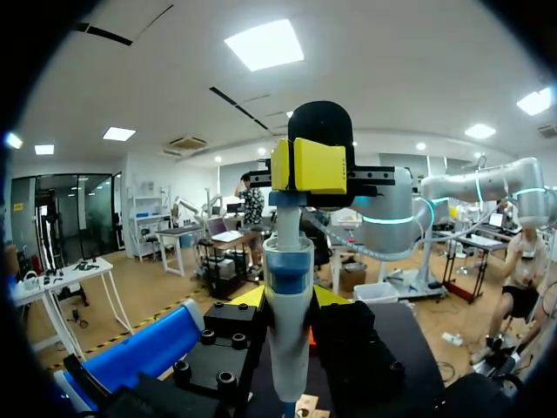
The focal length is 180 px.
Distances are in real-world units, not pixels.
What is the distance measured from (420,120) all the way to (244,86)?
119.09 inches

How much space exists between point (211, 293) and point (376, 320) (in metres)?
2.23

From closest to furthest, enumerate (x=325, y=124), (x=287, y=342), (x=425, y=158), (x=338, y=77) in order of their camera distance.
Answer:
(x=287, y=342) < (x=325, y=124) < (x=338, y=77) < (x=425, y=158)

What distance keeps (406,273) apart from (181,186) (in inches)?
228.24

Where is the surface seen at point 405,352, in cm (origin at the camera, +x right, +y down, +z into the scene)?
(34.2, 39.1, 34.5)

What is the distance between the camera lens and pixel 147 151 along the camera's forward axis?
3351 millimetres

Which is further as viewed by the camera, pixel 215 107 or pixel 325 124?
pixel 215 107

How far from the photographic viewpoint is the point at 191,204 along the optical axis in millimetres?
2539

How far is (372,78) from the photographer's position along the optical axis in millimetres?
1572

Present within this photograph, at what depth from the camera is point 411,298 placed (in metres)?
1.72

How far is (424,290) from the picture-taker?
1.66 meters

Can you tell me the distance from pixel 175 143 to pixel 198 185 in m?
2.38

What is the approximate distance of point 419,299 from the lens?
165.1 cm

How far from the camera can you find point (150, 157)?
12.172 ft

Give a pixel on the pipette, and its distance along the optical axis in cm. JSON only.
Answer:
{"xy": [288, 331], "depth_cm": 9.3}

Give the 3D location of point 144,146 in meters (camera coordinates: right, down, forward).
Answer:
(-3.254, -1.620, 3.050)

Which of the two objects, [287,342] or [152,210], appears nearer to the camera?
[287,342]

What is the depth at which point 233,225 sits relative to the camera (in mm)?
5226
